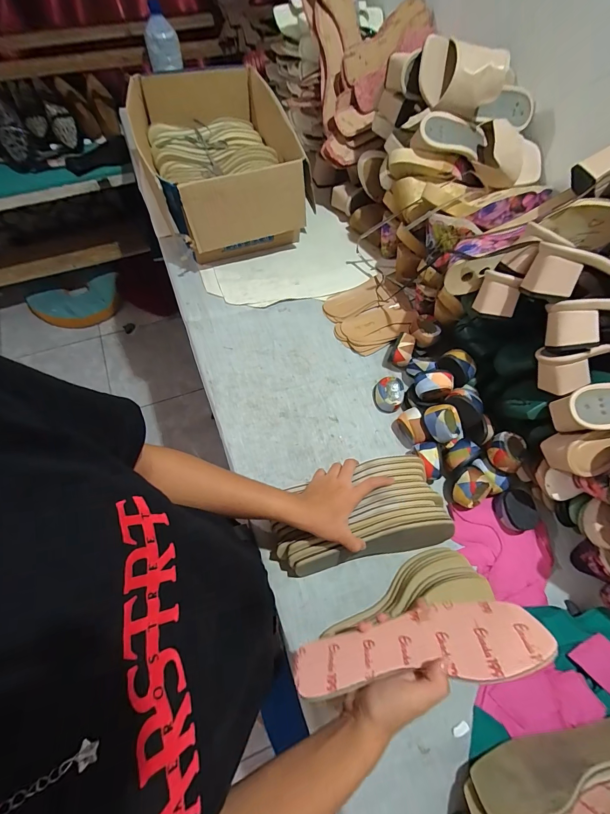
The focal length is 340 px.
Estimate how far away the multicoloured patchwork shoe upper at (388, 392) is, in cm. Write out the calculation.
Endpoints: (388, 376), (388, 414)
Real span ≈ 7.0 cm
Span in pixels = 414 − 376 = 38 px
Depth = focal length × real span ÷ span in pixels = 340 × 7.0 ÷ 38 = 62.6 cm
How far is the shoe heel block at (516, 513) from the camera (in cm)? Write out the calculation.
Endpoints: (506, 490), (524, 532)
Real span ≈ 7.3 cm
Span in pixels = √((524 − 506)² + (532 − 490)²) = 46 px
Depth = focal length × real span ÷ span in pixels = 340 × 7.3 ÷ 46 = 54.0 cm
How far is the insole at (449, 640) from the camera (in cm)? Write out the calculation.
Endpoints: (294, 661), (552, 635)
Real span ≈ 25.8 cm
Span in pixels = √((552 − 294)² + (661 − 635)²) = 259 px
Depth = focal length × real span ÷ span in pixels = 340 × 25.8 ÷ 259 = 33.9 cm
